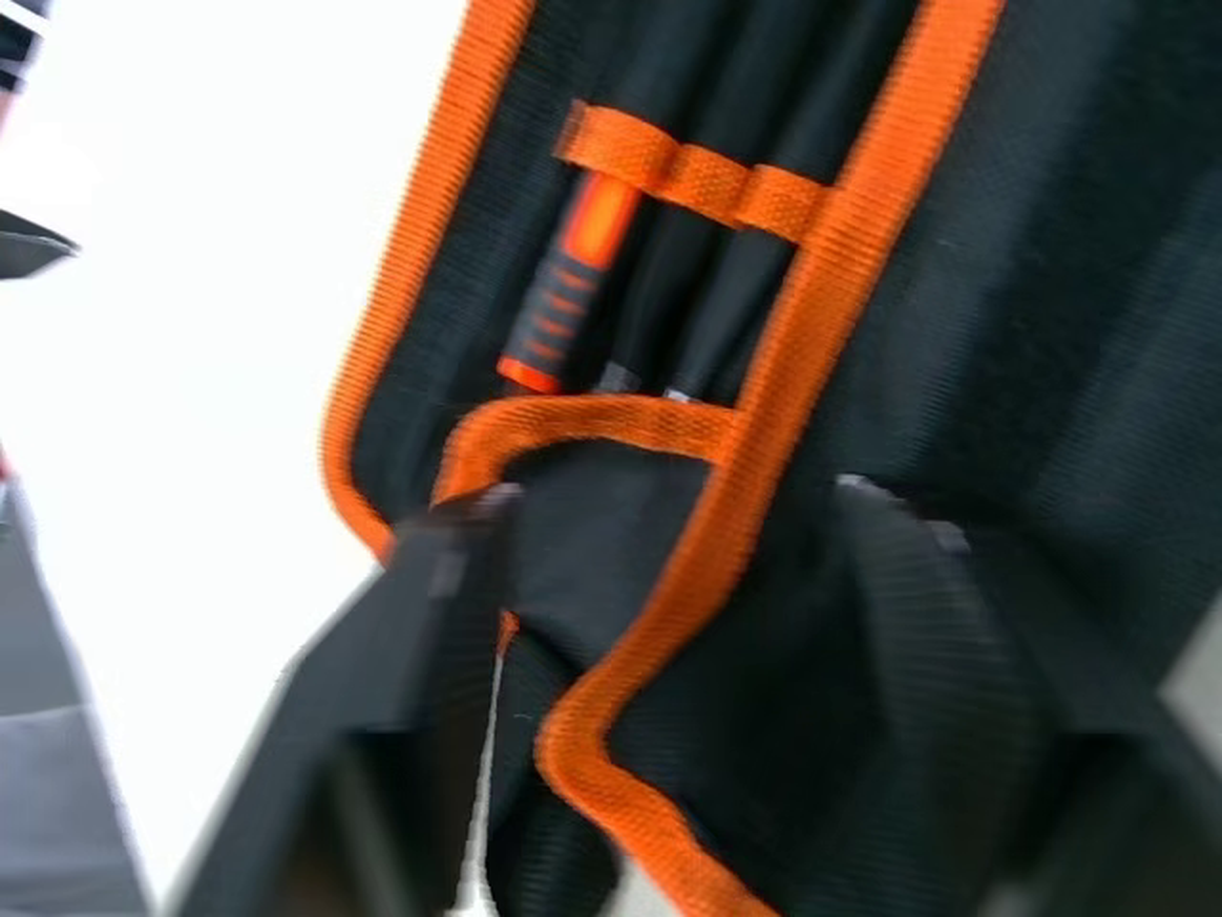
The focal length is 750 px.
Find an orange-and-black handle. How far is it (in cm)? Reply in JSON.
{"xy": [587, 239], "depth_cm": 12.2}
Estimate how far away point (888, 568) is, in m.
0.080
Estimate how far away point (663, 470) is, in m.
0.108
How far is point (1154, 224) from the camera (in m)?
0.080
